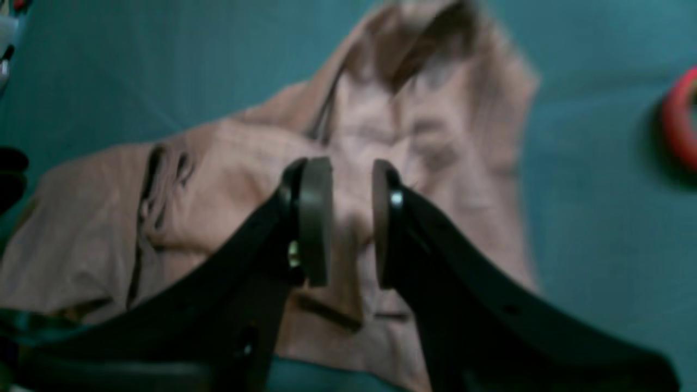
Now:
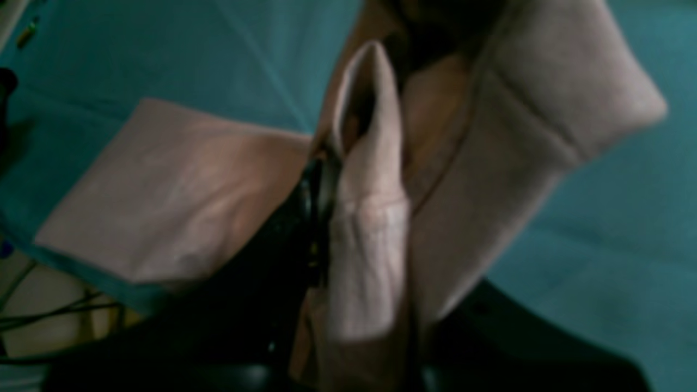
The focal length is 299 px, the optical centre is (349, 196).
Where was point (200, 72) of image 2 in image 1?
[111, 128]
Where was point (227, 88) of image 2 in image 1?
[133, 132]
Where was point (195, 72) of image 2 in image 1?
[108, 130]
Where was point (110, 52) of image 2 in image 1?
[43, 140]
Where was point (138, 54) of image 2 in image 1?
[64, 133]
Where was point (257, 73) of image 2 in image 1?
[151, 112]
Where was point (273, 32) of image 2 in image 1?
[156, 77]
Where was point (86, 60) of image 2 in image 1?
[27, 154]
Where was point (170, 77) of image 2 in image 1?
[90, 141]
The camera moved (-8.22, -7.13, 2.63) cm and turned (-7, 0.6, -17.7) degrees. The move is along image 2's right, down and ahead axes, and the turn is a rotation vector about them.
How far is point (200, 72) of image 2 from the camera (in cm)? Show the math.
Same point in image 1: (111, 128)
Lens distortion: small
Corrected for the turn = (111, 128) rotated by (7, -0.6, 17.7) degrees = (133, 13)
Parallax in x = 133 − 200 = -67 px
Pixels from centre = 133 − 349 = -216 px
Depth = (focal length × move right − pixels from centre × move ahead) / parallax = (299 × (-8.22) − (-216) × 2.63) / (-67) = (-2457.78 − (-568.08)) / (-67) = -1889.7 / (-67) = 28.2 cm
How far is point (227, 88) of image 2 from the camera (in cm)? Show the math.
Same point in image 1: (133, 132)
Lens distortion: small
Corrected for the turn = (133, 132) rotated by (7, -0.6, 17.7) degrees = (155, 25)
Parallax in x = 155 − 227 = -72 px
Pixels from centre = 155 − 349 = -194 px
Depth = (focal length × move right − pixels from centre × move ahead) / parallax = (299 × (-8.22) − (-194) × 2.63) / (-72) = (-2457.78 − (-510.22)) / (-72) = -1947.56 / (-72) = 27.0 cm
